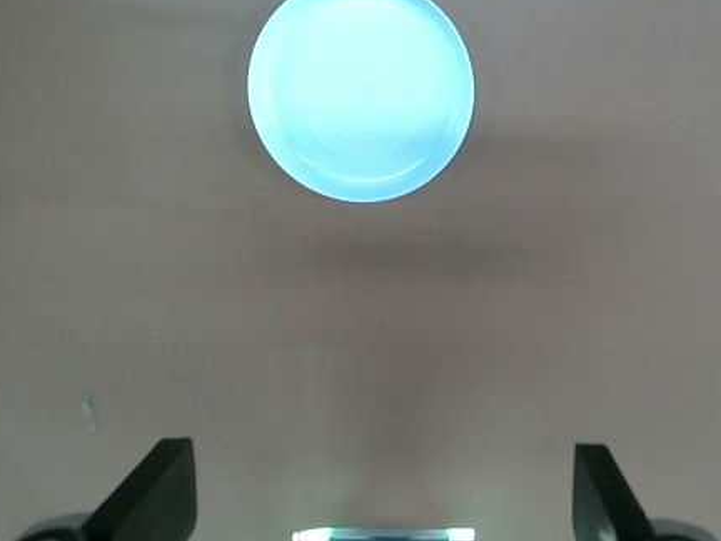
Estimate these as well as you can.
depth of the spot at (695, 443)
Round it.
Approx. 66 cm.
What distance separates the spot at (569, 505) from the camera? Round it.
Approx. 69 cm.
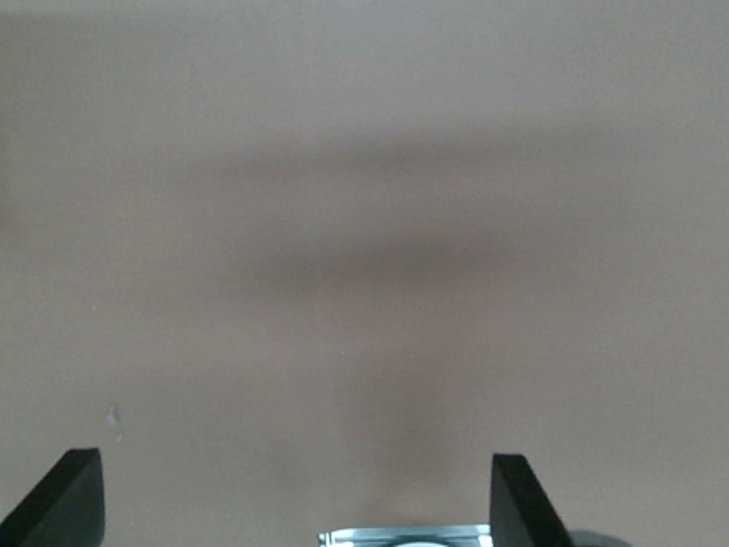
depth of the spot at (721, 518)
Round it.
Approx. 71 cm.
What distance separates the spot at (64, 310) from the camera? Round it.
Approx. 63 cm.
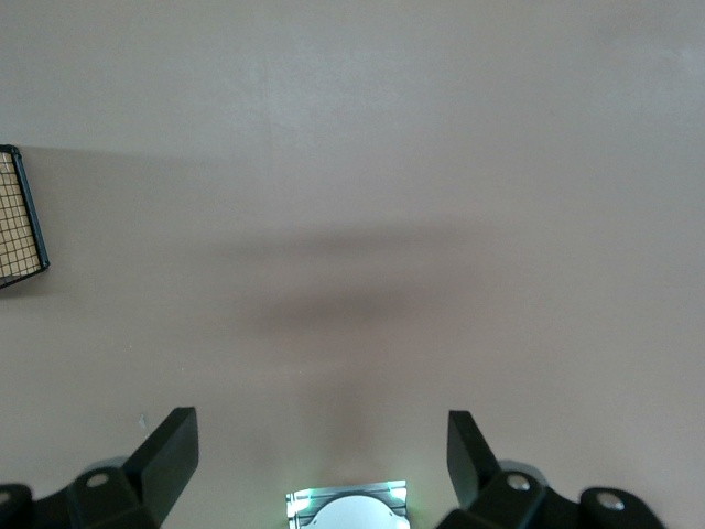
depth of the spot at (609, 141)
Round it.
Approx. 58 cm.
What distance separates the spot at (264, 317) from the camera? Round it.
Approx. 60 cm.
